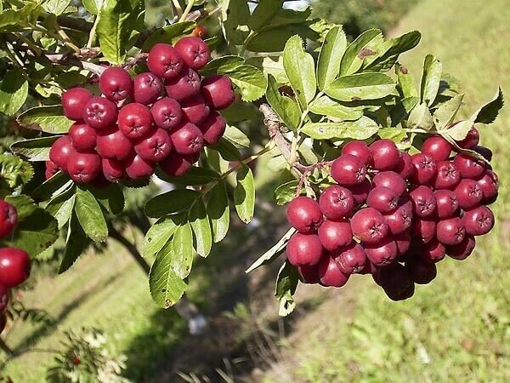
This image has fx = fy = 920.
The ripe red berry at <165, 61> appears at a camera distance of 34 centimeters.
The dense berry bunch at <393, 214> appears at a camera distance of 35 centimeters.
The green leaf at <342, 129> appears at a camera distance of 37 centimeters.
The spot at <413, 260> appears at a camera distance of 39 centimeters.
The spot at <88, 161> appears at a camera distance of 35 centimeters.
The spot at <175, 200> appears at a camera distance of 41 centimeters.
